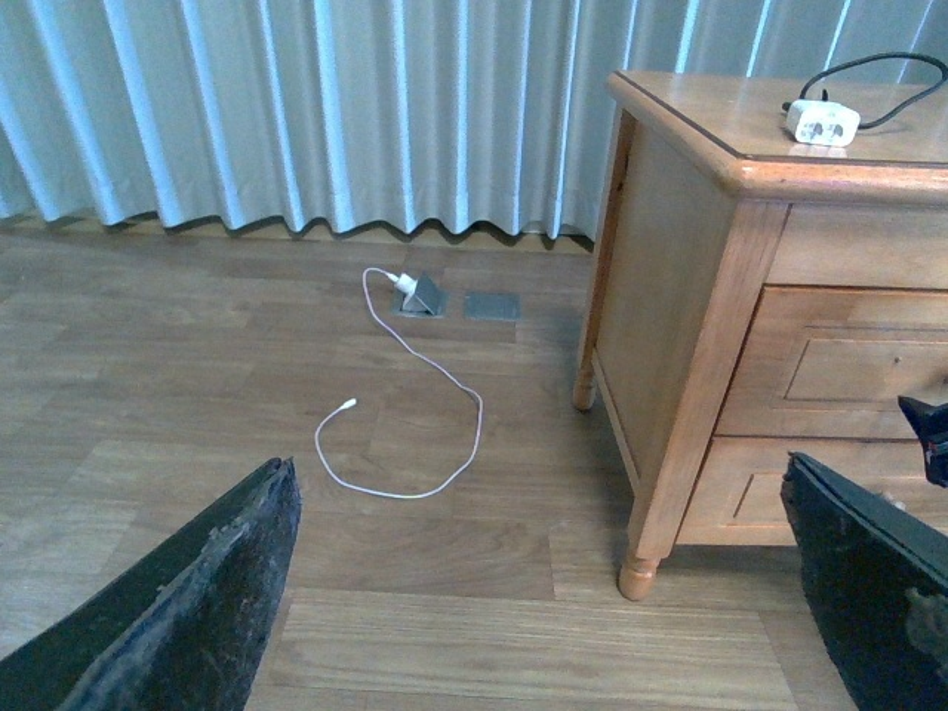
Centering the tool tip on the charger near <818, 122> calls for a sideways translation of 23cm to the right.
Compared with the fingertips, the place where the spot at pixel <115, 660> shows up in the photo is lower.
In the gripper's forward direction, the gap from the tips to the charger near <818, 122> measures 36cm.
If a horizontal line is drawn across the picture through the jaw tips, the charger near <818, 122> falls above it.
